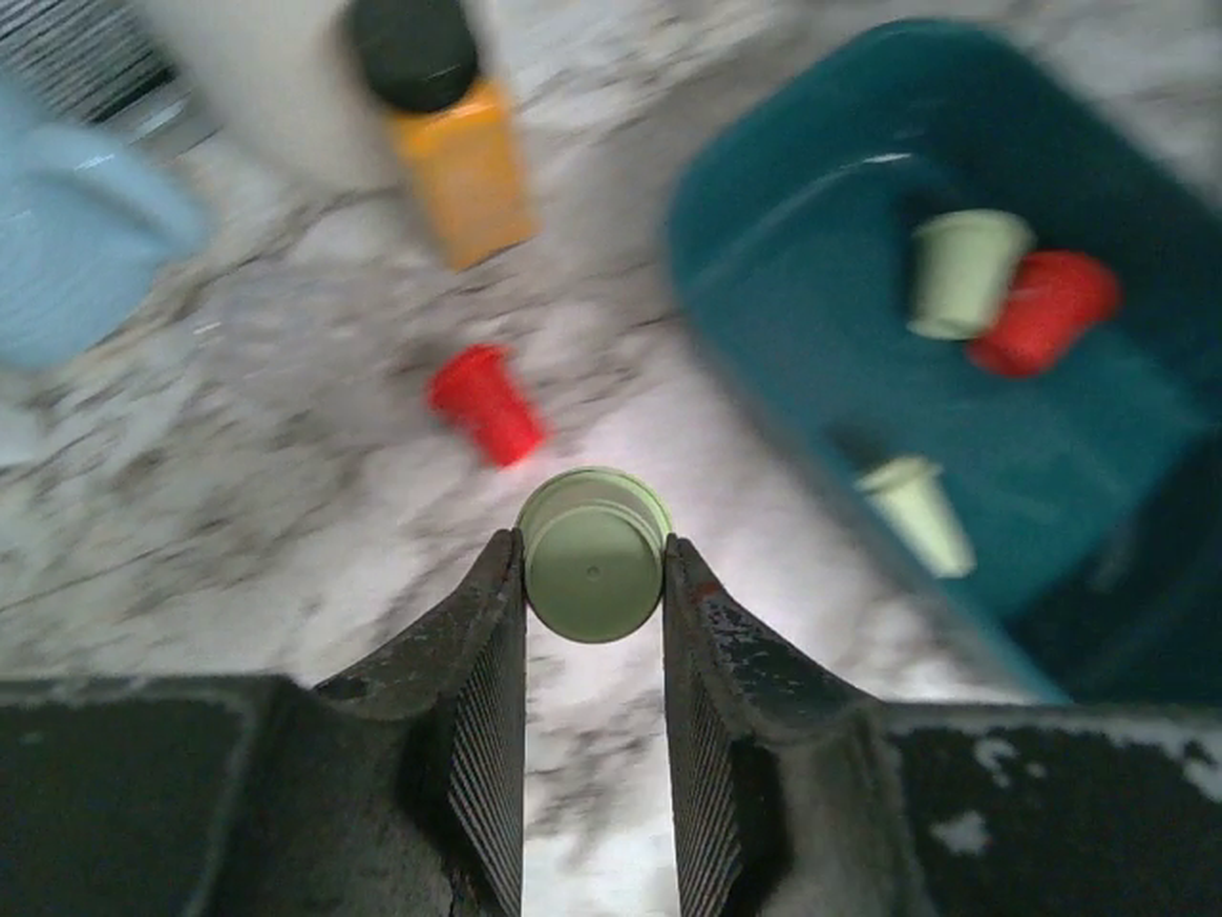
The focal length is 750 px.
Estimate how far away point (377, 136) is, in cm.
28.6
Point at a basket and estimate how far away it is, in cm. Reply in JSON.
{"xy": [802, 251], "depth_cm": 31.3}
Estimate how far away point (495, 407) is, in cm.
27.3
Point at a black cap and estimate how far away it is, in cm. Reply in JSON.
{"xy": [415, 52], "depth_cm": 21.9}
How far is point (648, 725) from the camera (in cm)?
27.2
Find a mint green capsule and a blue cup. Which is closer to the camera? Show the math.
Mint green capsule: at (594, 554), depth ≈ 13.2 cm
Blue cup: at (77, 230), depth ≈ 26.9 cm
Depths: 13.2 < 26.9
Closer: mint green capsule
